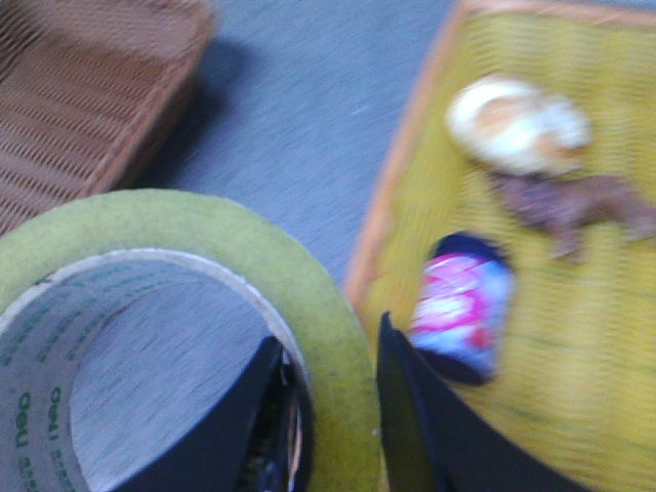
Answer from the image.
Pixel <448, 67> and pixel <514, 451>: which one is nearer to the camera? pixel <514, 451>
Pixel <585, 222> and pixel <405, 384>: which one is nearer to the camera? pixel <405, 384>
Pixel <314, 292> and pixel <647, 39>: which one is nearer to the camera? pixel <314, 292>
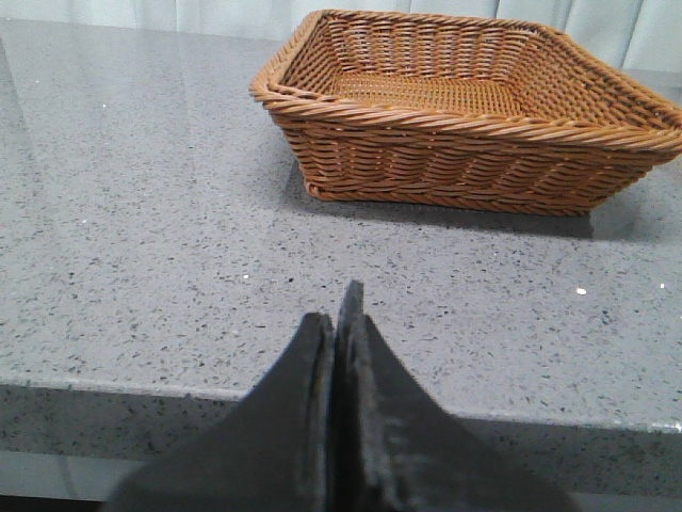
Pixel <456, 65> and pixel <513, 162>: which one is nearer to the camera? pixel <513, 162>
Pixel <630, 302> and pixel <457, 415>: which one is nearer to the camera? pixel <457, 415>
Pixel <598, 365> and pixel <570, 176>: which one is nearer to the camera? pixel <598, 365>
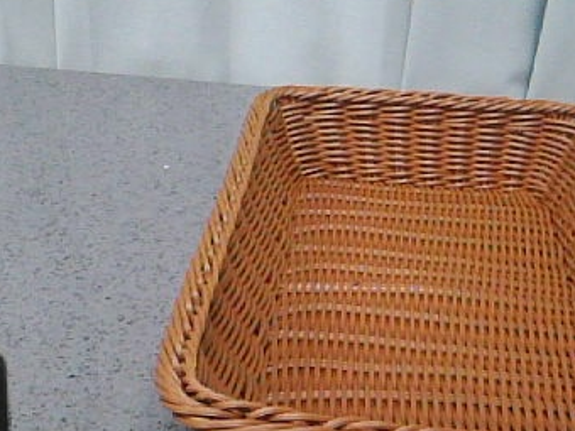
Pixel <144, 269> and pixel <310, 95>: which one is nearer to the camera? pixel <144, 269>
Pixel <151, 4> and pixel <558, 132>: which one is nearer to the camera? pixel <558, 132>
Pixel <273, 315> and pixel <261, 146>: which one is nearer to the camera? pixel <273, 315>
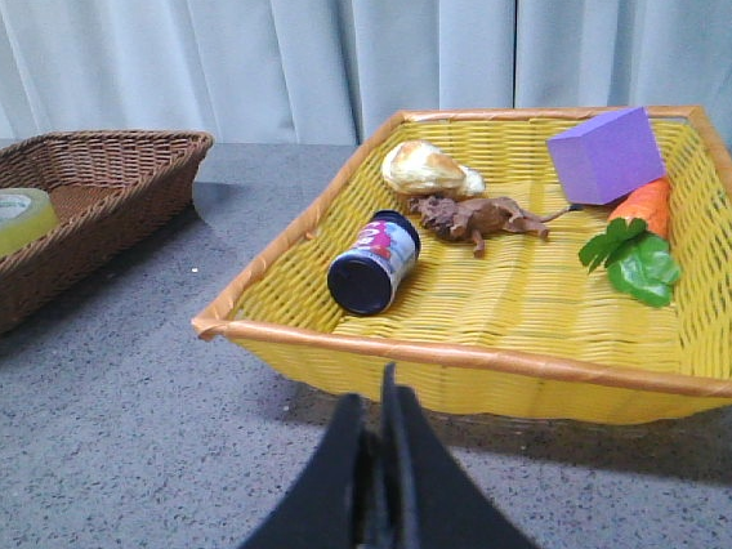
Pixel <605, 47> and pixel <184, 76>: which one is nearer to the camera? pixel <605, 47>
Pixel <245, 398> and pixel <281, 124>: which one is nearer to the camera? pixel <245, 398>
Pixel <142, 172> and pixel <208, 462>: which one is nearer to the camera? pixel <208, 462>
